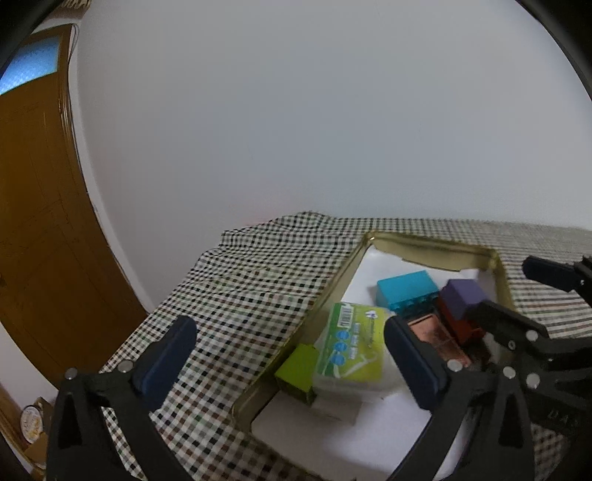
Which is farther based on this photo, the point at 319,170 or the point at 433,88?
the point at 319,170

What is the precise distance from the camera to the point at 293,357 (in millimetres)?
147

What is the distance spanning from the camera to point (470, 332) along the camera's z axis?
124mm

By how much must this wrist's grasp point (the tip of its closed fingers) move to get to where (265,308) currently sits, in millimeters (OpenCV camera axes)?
(-30, 36, 125)

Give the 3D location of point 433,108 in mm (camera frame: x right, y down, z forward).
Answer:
(226, -222, 259)

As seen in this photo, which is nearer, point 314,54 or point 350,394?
point 350,394

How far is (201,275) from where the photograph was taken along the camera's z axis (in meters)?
0.343

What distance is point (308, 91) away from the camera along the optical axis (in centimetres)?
32.5

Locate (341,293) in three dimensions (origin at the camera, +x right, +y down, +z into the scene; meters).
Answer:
(0.051, 0.047, 0.225)

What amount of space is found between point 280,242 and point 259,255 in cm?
4.5

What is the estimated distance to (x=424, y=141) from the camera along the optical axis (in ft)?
0.980

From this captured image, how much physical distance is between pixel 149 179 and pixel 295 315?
0.627 meters

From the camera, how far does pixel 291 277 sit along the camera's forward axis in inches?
11.84

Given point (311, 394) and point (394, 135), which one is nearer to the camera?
point (311, 394)

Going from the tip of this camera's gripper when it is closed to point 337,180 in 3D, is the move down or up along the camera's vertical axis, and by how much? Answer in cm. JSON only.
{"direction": "up", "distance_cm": 15.9}

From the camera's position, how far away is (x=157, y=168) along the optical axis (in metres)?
0.546

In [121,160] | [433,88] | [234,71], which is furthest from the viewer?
[121,160]

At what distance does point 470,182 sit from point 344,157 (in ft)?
0.775

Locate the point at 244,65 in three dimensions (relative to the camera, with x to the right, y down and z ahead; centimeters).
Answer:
(-8.9, -34.7, 32.5)

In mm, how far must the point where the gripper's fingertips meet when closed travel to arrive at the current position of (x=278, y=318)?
116

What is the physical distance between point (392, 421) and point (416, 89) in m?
0.415

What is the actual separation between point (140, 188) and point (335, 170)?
624mm

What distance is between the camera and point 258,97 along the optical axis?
35.9 cm

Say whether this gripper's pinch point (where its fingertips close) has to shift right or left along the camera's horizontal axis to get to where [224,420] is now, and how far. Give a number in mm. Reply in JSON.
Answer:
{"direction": "left", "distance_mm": 54}

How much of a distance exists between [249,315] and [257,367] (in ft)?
0.236

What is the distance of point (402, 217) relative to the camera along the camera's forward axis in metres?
0.390

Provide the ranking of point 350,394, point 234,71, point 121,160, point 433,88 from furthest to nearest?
point 121,160 → point 234,71 → point 433,88 → point 350,394
